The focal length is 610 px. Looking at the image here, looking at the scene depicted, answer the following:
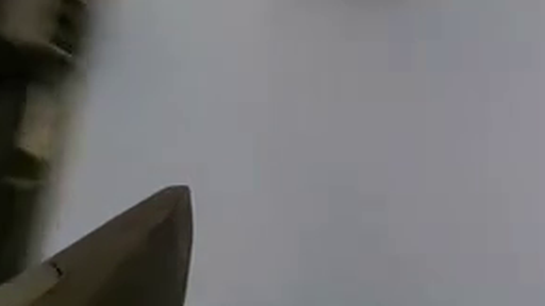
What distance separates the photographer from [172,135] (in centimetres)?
39.1

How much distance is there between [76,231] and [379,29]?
0.733 ft

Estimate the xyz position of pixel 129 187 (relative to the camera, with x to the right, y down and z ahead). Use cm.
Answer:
(-8.7, 2.1, 39.1)

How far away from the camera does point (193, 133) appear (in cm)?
38.7

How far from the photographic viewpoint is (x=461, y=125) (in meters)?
0.33

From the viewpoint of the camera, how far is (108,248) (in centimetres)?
8.2

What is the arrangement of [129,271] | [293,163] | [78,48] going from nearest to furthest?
1. [129,271]
2. [293,163]
3. [78,48]

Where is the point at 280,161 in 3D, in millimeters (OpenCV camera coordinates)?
(5, 5, 363)

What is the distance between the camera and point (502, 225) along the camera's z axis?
0.31 metres

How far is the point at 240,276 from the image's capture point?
35.2 centimetres

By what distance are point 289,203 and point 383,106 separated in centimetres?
7.7

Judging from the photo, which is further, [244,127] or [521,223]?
[244,127]

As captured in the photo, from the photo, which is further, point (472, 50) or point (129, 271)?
point (472, 50)

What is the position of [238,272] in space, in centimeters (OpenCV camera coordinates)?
(-1.8, 6.7, 35.3)

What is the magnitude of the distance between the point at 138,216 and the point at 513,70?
29.1 cm

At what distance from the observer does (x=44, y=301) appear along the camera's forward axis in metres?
0.07

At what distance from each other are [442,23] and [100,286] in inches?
12.49

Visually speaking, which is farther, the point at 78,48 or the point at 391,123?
the point at 78,48

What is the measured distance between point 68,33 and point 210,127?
122 mm

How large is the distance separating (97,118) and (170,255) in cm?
33.4

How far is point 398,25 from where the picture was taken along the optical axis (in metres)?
0.36

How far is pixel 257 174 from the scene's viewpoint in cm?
36.5

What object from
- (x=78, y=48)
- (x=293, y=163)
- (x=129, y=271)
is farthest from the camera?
(x=78, y=48)
